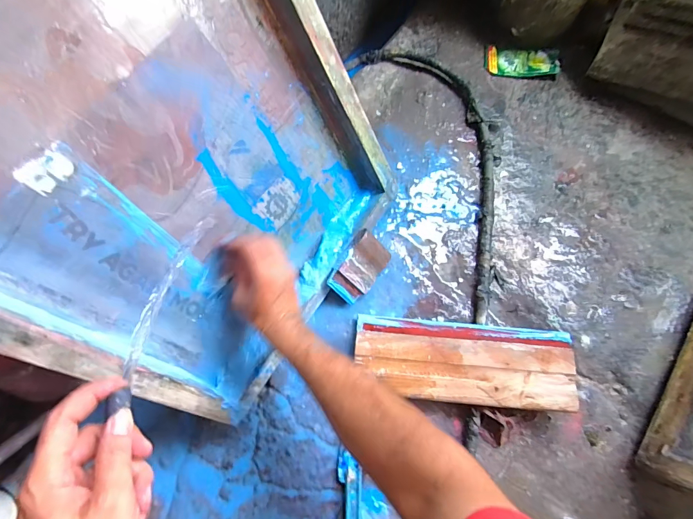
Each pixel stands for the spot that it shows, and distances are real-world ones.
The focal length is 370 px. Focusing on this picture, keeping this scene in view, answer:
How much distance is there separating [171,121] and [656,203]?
0.85 meters

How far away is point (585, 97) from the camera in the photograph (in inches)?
30.33

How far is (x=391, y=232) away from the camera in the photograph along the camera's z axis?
2.134 ft

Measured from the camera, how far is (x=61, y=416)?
248mm

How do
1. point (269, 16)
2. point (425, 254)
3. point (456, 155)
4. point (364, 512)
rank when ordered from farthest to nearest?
point (456, 155)
point (425, 254)
point (364, 512)
point (269, 16)

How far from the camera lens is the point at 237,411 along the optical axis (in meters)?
0.52

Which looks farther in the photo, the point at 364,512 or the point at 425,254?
the point at 425,254

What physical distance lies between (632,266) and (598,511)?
0.41m

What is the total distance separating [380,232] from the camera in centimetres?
64.6

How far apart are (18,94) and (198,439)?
1.595 feet

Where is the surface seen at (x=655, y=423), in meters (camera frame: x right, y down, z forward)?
(0.474, 0.252, 0.561)

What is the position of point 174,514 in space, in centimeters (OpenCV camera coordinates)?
(-24.6, 36.6, 52.3)

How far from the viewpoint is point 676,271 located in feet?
2.15

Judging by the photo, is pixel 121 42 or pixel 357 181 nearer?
pixel 121 42

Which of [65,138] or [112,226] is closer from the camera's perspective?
[65,138]

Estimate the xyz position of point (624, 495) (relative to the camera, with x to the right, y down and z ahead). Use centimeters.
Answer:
(42.2, 35.9, 55.5)

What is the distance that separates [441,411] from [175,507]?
1.359 ft

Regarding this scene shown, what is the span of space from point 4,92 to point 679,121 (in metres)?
1.07

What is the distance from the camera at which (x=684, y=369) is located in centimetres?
58.1

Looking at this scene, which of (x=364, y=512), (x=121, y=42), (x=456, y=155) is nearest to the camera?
(x=121, y=42)

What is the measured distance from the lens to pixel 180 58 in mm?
366

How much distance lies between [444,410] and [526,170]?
0.47m

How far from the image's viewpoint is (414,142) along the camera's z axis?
72.1 cm
